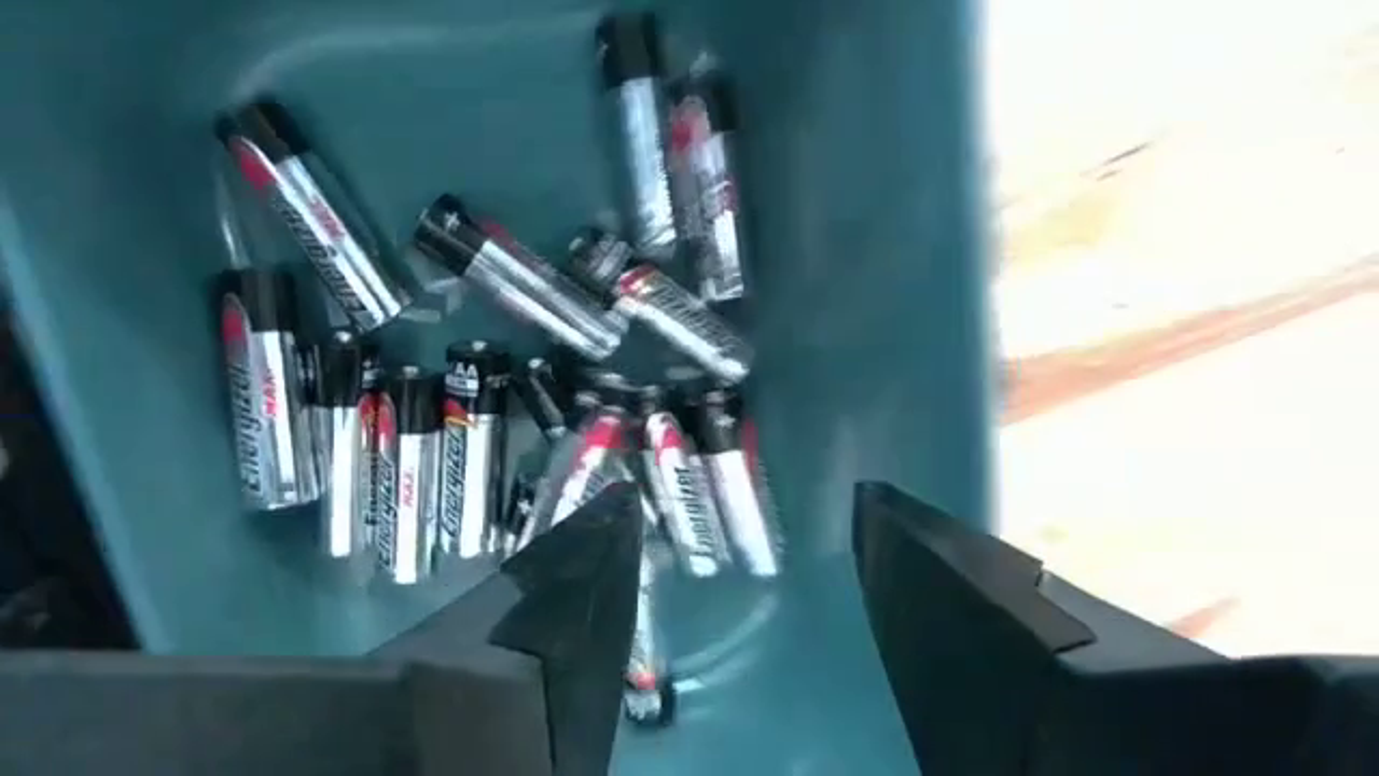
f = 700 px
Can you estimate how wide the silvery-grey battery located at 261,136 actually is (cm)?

Best guess: 1.3 centimeters.

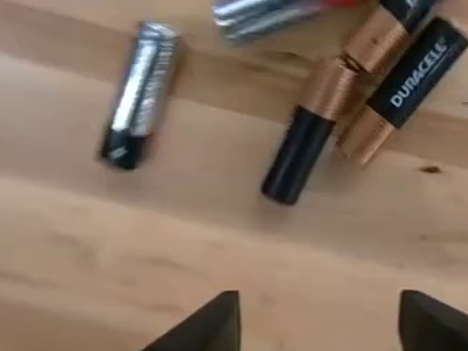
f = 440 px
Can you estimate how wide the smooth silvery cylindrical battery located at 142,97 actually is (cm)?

Best guess: 1.4 centimeters.

